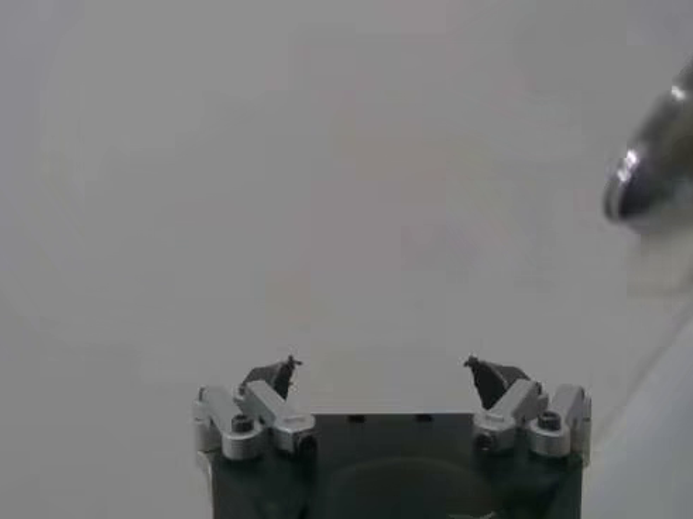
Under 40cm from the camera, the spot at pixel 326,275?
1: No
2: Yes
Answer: 1
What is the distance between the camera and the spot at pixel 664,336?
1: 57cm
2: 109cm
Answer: 1
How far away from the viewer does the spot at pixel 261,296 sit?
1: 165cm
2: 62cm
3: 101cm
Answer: 2
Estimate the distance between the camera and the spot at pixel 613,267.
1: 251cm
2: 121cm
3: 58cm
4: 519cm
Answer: 3
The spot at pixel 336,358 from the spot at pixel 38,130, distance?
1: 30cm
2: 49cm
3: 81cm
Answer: 2
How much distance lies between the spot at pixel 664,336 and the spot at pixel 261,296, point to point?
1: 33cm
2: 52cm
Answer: 2
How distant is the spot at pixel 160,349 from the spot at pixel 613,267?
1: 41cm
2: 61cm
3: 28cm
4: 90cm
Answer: 2
